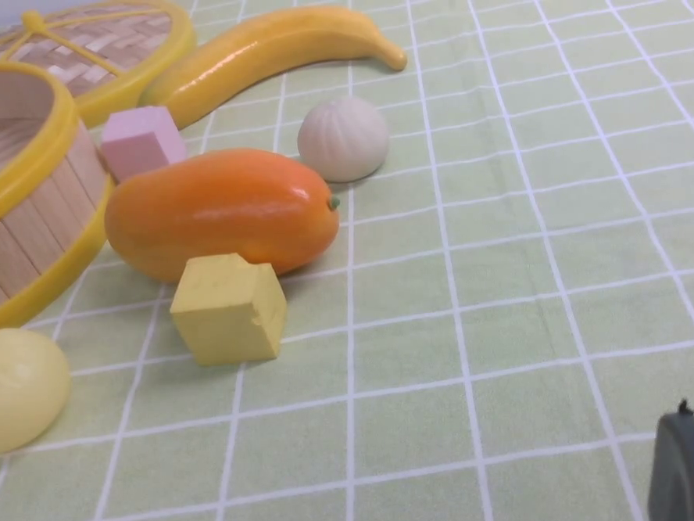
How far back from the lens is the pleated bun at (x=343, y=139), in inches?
15.4 in
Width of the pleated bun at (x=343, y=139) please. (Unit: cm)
5.3 cm
